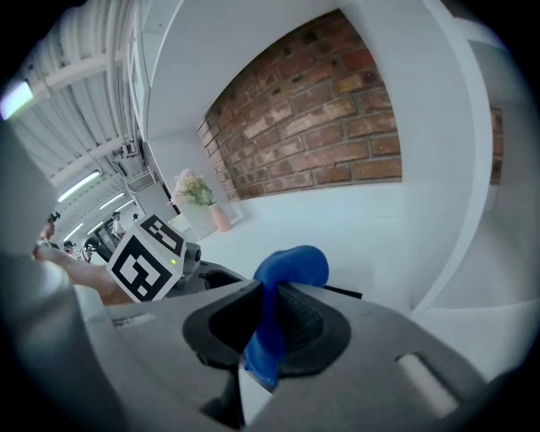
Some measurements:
From where this photo was taken, how far away is the surface at (347,134)? Roughly is fine. Answer in a sentence.
Answer: From the viewpoint of this photo, the surface at (347,134) is 0.28 m away.
which one closer to camera, the surface at (278,142) or the surface at (178,269)? Answer in a sentence.
Answer: Comparing how far the surface at (278,142) and the surface at (178,269) are from the camera, the nearer is the surface at (178,269).
depth of the surface at (198,158)
Roughly is fine. Answer in a sentence.
Answer: In camera coordinates, the surface at (198,158) has a depth of 0.54 m.
Assess if the surface at (377,205) is at a larger distance from the camera than the surface at (284,271). (yes/no)
Answer: yes
Kindly provide the distance between the surface at (327,293) and the surface at (198,158). Roughly is fine. Answer in a sentence.
Answer: The estimated distance from the surface at (198,158) to the surface at (327,293) is 0.69 m.
Report the depth value at the surface at (327,293). Roughly is fine. Answer in a sentence.
Answer: Seen from the camera, the surface at (327,293) lies at a depth of 0.08 m.
I need the actual distance from the surface at (377,205) to the surface at (278,142), not the on-screen one. Roughly is fine. Answer in a sentence.
Answer: The distance separating the surface at (377,205) and the surface at (278,142) is roughly 0.36 m.
